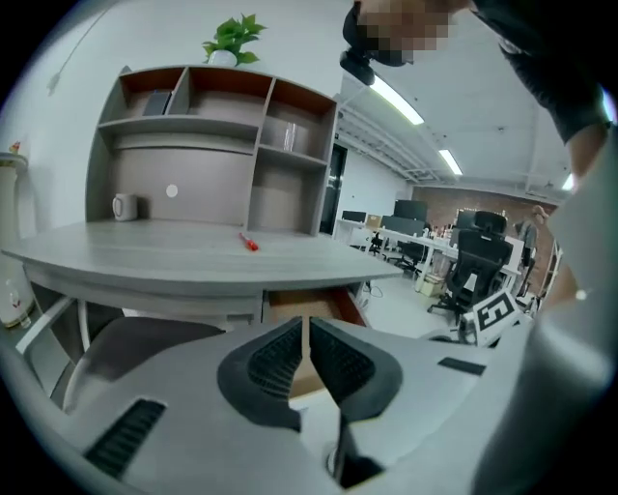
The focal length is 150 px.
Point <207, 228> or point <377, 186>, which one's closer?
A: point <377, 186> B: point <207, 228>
B
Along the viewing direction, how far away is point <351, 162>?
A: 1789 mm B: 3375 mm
B
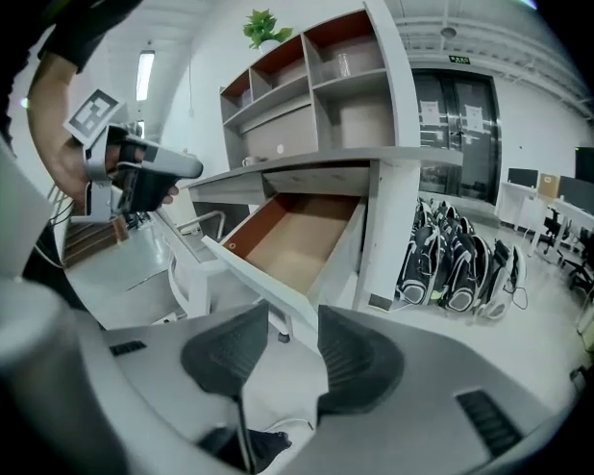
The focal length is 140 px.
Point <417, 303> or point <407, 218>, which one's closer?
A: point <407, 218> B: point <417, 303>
A
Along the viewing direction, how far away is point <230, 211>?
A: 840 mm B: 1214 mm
A
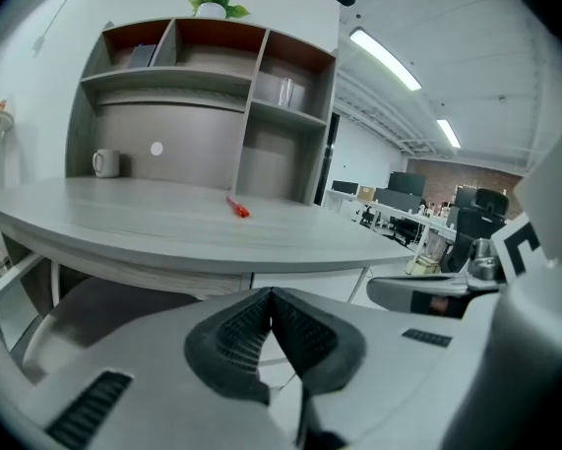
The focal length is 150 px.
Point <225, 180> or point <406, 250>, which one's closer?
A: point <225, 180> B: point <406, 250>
B
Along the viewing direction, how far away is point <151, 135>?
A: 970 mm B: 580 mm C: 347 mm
C
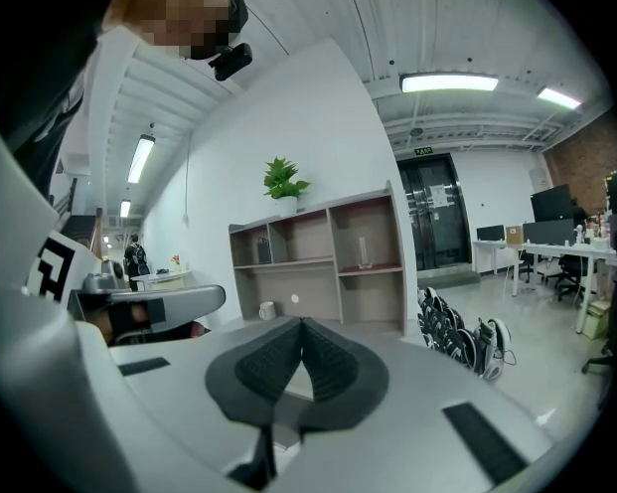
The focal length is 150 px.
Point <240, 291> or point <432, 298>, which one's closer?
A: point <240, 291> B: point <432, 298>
A
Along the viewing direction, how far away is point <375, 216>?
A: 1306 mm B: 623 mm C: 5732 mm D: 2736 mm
B
